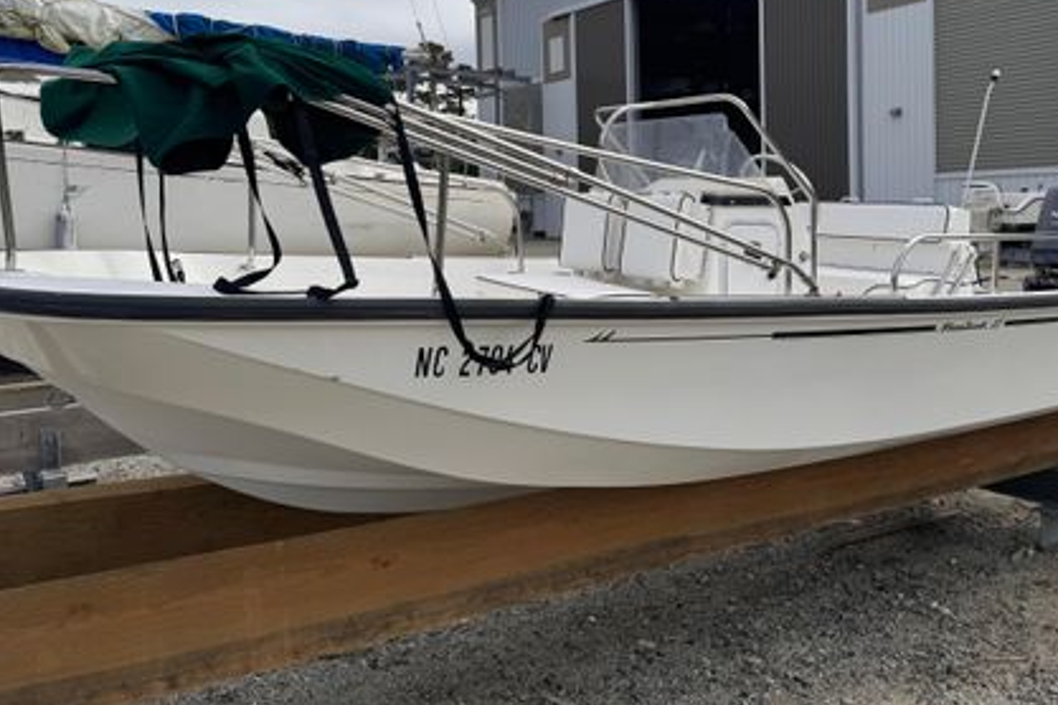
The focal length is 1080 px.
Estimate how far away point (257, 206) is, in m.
2.414
